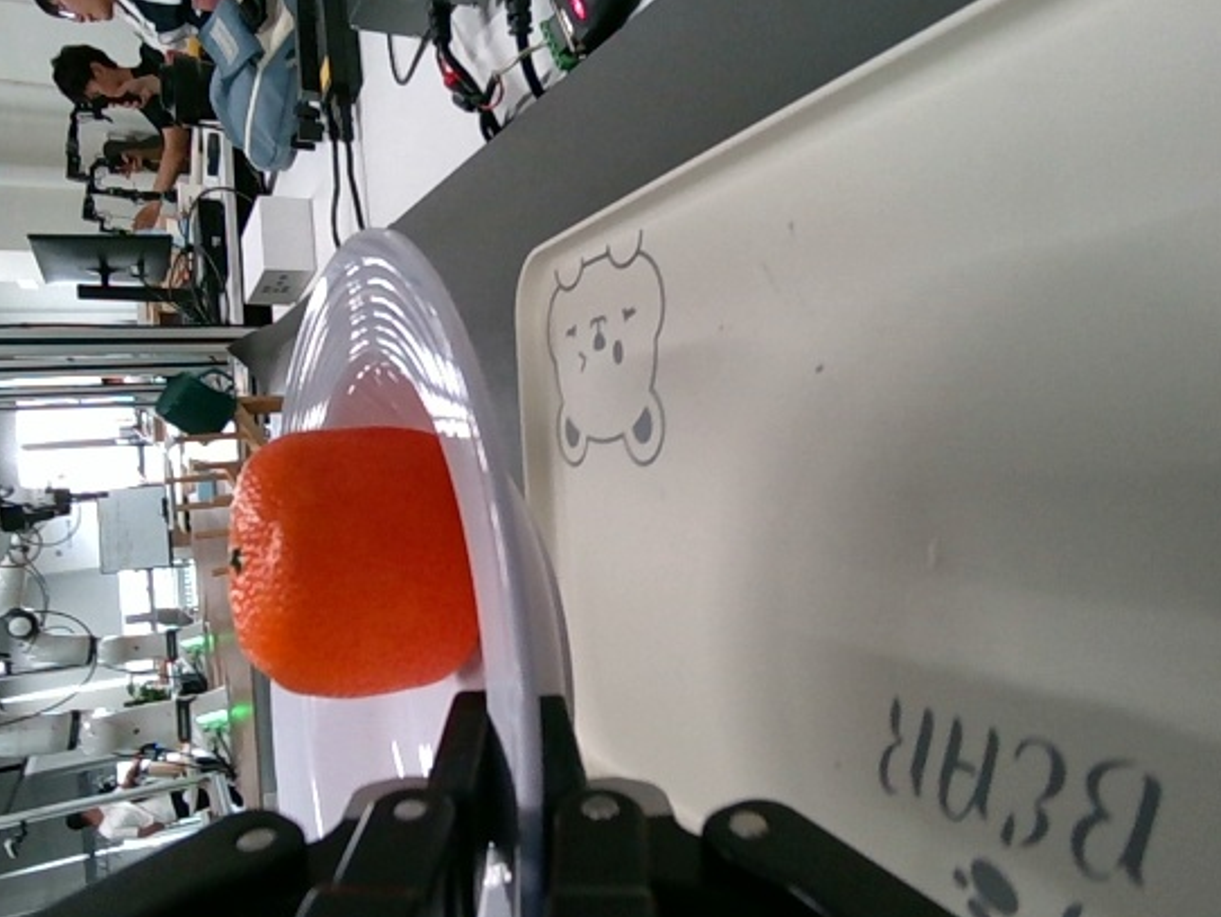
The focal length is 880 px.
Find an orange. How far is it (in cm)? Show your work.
Pixel: (352, 586)
Endpoints: (331, 431), (364, 695)
Apparent span = √((364 − 331)² + (695 − 431)²) = 266 px
True span ≈ 6.3 cm
Distance from the camera = focal length × true span ÷ apparent span = 880 × 6.3 ÷ 266 = 20.8 cm
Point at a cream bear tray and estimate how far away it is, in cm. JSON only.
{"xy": [897, 395], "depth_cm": 25.1}
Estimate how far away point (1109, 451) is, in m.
0.197
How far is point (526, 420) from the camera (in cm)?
48.1
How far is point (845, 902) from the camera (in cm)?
9.7
